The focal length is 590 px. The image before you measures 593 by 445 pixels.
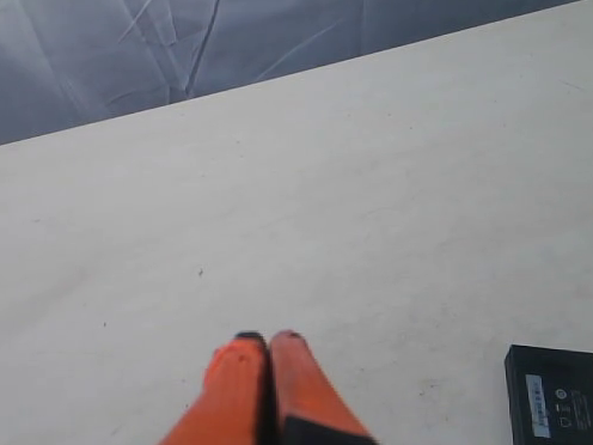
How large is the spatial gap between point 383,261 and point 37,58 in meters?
0.477

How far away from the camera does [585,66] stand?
0.652 metres

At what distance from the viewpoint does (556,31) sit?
0.699 m

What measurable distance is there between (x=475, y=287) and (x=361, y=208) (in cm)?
11.7

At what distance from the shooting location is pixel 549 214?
51.1 cm

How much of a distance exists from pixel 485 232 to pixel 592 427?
0.579 ft

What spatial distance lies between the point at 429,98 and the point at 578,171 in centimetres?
16.1

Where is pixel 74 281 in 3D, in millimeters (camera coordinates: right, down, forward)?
(-182, 49, 476)

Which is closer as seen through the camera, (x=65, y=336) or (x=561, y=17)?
(x=65, y=336)

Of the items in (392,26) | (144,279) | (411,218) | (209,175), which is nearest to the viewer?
(144,279)

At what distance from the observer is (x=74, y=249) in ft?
1.638

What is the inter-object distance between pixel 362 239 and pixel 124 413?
0.754 feet

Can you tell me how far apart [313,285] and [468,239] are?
13.5 centimetres

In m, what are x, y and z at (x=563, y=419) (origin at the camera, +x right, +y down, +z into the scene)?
(0.161, 0.119, 0.369)

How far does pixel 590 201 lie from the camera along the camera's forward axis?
20.48 inches

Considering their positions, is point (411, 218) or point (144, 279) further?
point (411, 218)

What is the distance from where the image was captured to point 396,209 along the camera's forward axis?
0.519 metres

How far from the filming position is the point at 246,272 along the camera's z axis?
1.568 feet

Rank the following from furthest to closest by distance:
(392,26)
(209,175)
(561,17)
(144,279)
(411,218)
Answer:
1. (392,26)
2. (561,17)
3. (209,175)
4. (411,218)
5. (144,279)

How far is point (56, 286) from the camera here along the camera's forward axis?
18.65 inches

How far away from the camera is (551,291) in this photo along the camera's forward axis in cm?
46.0

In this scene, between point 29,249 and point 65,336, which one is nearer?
point 65,336

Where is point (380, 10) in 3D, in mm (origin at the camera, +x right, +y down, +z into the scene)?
(112, -283, 794)
